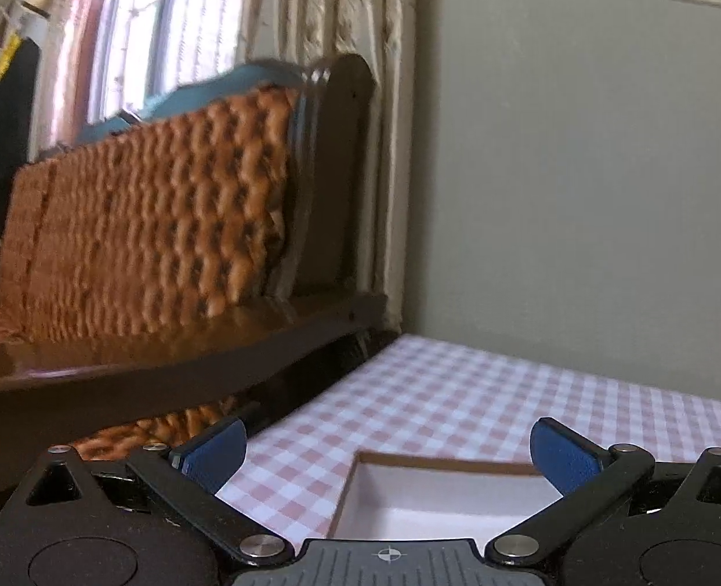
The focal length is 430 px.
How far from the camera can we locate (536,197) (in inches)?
20.99

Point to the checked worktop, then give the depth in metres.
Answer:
(448, 397), 0.430 metres

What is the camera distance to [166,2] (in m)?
1.057

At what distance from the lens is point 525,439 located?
0.351 m

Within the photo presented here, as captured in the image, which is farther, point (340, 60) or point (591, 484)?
point (340, 60)

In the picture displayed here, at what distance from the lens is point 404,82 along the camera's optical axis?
0.552 metres

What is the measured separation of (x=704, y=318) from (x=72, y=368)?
0.658 meters

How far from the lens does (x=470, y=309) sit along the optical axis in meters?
0.612

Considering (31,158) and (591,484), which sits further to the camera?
(31,158)

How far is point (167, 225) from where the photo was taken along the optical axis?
0.607 m

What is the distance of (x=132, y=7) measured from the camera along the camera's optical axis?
54.37 inches

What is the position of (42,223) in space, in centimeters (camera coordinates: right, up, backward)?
(-92.4, 21.2, -99.3)

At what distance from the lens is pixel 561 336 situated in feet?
1.785

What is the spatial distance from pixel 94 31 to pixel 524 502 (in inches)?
79.45

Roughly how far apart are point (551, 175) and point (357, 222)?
0.902 feet

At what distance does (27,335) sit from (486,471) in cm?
121.1

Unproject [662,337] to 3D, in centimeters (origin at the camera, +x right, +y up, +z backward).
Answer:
(39.3, -5.4, -46.4)

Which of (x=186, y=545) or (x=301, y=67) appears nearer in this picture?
(x=186, y=545)

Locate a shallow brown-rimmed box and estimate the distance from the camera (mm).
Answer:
[437, 464], 251 mm
